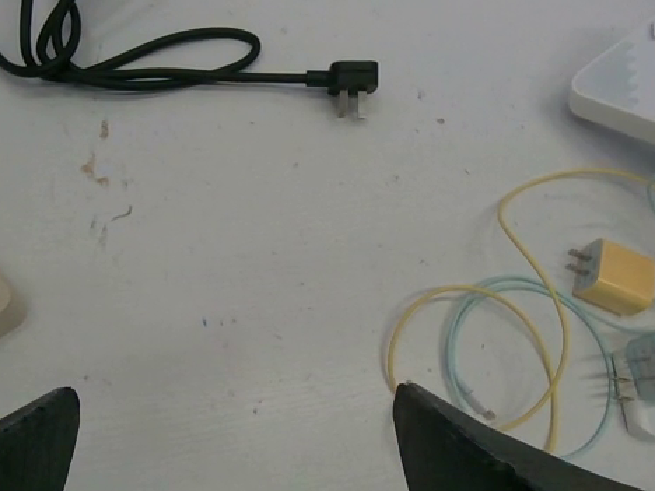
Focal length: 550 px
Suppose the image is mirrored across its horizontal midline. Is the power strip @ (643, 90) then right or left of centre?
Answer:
right
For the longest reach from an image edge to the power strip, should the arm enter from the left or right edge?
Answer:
left
